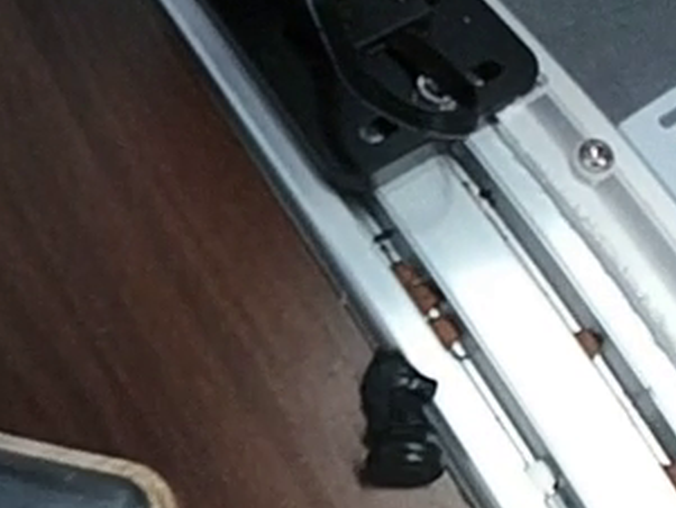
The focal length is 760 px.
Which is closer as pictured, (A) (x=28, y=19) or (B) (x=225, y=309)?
(B) (x=225, y=309)

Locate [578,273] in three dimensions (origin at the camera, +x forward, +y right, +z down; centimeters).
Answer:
(18.9, 6.2, 0.5)

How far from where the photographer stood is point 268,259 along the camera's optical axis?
0.632 feet

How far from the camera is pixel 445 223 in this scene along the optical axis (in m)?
0.196

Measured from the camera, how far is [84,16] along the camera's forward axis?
0.227m

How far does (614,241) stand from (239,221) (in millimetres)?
99

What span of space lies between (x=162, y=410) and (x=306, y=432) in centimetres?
3.5

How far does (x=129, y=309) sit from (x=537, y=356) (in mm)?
103

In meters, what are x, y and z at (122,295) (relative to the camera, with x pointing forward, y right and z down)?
(0.189, -0.055, 0.011)

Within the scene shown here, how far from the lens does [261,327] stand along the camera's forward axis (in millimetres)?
186

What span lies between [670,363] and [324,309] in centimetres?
9.0

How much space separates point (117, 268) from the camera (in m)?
0.192

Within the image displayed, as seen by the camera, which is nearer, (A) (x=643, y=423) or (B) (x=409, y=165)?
(A) (x=643, y=423)

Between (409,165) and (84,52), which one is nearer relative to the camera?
(409,165)

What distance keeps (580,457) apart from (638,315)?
1.55 inches

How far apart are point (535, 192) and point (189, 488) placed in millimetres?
116

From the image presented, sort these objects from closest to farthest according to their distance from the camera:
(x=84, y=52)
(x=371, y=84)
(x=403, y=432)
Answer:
(x=403, y=432) → (x=371, y=84) → (x=84, y=52)

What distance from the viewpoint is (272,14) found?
21.2cm

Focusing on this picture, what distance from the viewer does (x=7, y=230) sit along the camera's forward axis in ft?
0.644

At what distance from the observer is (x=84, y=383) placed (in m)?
0.180

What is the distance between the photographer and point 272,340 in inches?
7.26

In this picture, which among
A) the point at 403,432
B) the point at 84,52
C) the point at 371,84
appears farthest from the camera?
the point at 84,52

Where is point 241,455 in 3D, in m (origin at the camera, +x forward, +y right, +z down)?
(0.173, -0.022, 0.047)
